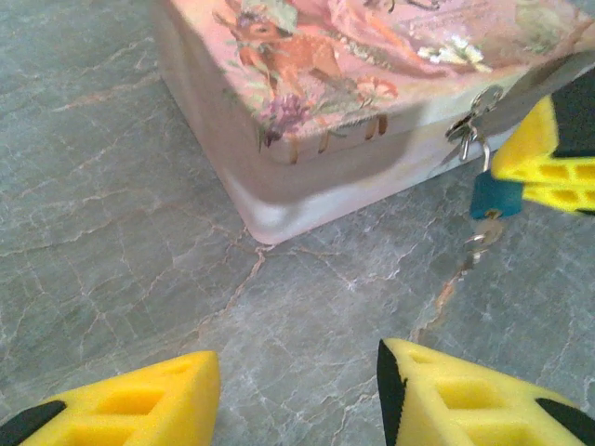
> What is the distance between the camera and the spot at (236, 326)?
0.181 meters or so.
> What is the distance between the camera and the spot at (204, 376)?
0.080 meters or so.
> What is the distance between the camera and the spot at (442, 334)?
0.194 meters or so.
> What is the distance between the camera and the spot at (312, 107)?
0.145 meters or so.
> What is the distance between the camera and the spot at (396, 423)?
0.076 meters or so.
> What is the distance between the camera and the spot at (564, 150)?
0.147 meters or so.
